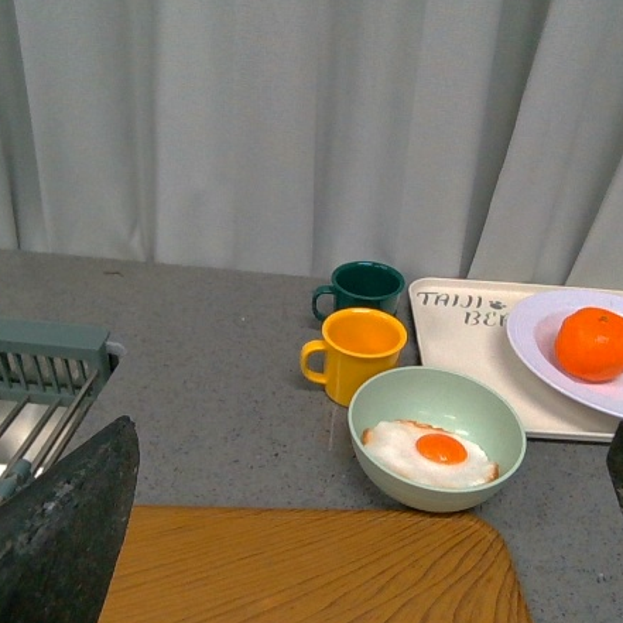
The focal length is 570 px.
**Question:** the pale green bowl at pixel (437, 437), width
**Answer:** My estimate is 13.6 cm.

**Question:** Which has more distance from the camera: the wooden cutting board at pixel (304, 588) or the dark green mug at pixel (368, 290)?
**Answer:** The dark green mug is the more distant one.

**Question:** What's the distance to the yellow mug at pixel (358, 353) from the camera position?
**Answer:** It's about 48.9 cm away.

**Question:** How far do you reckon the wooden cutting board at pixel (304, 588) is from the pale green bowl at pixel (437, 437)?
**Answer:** I get 16.8 cm.

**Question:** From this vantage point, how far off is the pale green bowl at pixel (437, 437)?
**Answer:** Roughly 46.4 cm from the viewpoint.

